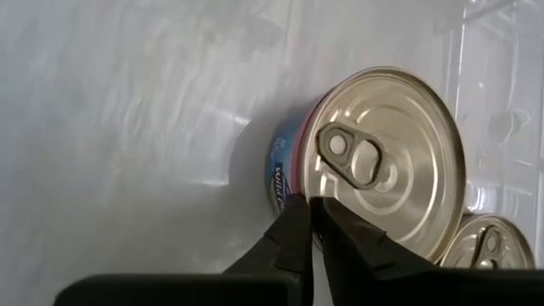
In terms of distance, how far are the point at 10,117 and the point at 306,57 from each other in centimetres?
11.1

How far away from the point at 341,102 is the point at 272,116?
31 mm

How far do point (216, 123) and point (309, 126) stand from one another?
0.125 feet

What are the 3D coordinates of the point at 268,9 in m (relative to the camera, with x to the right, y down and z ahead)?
(-0.002, -0.063, 0.135)

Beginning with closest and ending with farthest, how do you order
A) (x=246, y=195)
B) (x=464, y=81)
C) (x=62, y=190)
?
(x=62, y=190) < (x=246, y=195) < (x=464, y=81)

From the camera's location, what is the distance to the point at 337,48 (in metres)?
0.147

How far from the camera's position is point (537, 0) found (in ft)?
0.697

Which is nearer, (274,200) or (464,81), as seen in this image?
(274,200)

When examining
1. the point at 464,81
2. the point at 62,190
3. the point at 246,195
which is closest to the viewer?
the point at 62,190

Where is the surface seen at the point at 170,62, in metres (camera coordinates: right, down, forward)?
(-0.039, -0.035, 0.119)

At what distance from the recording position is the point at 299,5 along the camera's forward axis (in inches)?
5.53

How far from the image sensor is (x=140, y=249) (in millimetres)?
111

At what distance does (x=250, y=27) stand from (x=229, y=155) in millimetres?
55

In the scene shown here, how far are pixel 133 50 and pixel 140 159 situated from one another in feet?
0.131

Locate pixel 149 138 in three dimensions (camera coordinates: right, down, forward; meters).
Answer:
(-0.045, -0.005, 0.114)

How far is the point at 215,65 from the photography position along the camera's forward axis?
125 mm

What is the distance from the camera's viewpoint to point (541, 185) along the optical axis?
20.3cm

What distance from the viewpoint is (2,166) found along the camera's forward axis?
9.9 centimetres

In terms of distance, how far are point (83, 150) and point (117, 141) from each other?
1.1cm

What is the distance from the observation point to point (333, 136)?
11.6 cm

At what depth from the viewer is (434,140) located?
0.131 m
